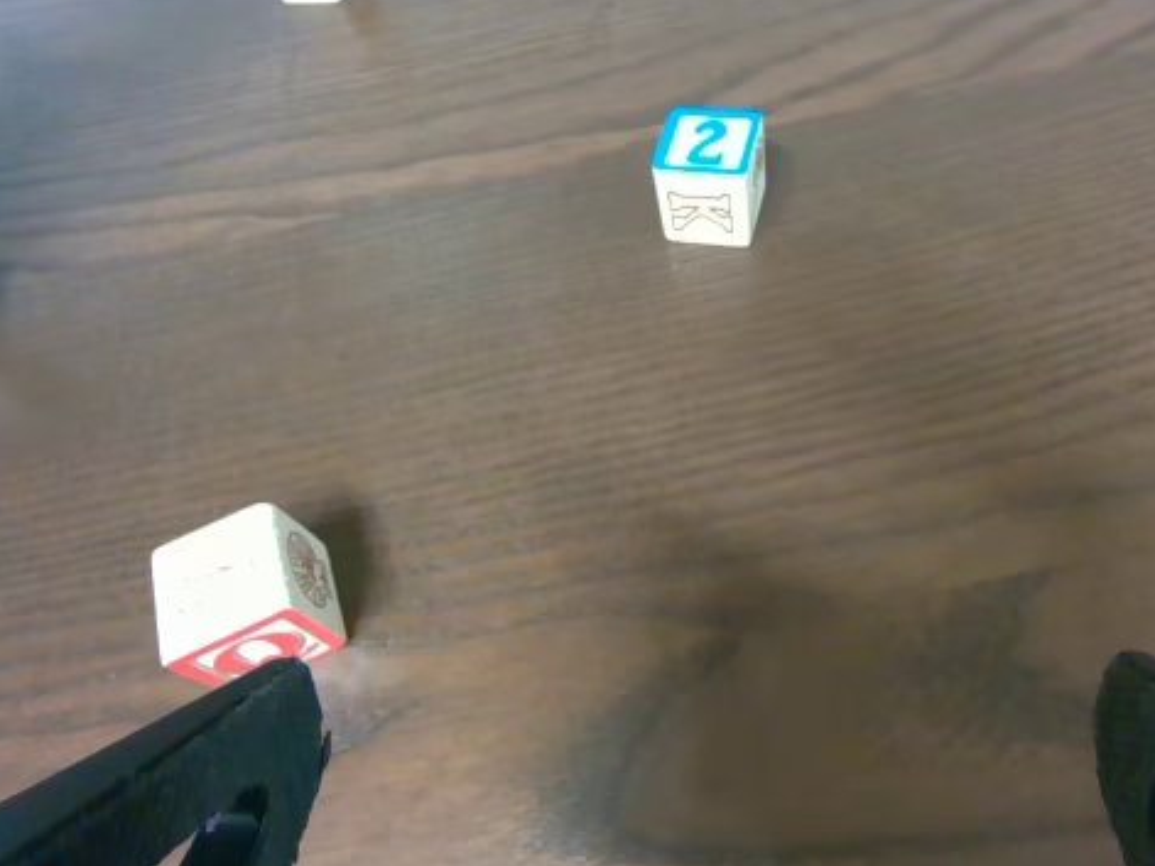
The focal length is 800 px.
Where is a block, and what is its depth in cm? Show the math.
Location: (707, 163)
Edge pixels: (708, 109), (708, 244)
Apparent span = 244 - 109 = 135 px
True span ~ 4.1 cm
Distance from the camera = focal length * true span / apparent span = 800 * 4.1 / 135 = 24.3 cm
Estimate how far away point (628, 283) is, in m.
0.254
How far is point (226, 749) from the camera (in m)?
0.080
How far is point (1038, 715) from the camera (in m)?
0.176
